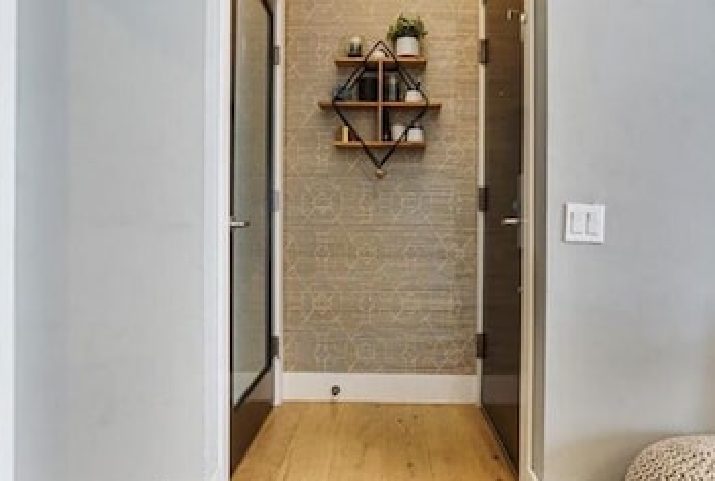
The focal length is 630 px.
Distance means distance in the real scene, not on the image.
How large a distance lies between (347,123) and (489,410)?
5.25 feet

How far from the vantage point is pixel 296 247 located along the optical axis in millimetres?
3324

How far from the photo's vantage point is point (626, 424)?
5.88ft

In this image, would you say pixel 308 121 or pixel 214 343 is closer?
pixel 214 343

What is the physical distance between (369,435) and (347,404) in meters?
0.50

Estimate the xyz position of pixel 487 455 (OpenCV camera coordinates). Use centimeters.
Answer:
(53, 87, 246)

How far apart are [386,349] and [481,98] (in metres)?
1.37

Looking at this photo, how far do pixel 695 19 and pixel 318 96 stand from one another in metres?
1.92

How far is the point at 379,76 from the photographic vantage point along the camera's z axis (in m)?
3.21

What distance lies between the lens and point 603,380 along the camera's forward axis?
1.80 m

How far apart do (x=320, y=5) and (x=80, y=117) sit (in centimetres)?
173

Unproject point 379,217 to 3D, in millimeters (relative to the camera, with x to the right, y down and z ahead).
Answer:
(127, -118, 3283)

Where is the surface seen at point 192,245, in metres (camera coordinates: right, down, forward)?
(-0.48, 0.02, 1.94)

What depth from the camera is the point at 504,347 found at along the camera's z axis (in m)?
2.59

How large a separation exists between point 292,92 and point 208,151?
4.81ft

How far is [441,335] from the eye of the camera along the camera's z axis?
324 cm

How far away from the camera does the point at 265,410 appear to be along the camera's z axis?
2.99 m

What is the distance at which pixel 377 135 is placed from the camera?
129 inches

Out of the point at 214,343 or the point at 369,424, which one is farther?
the point at 369,424

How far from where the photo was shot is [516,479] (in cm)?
218
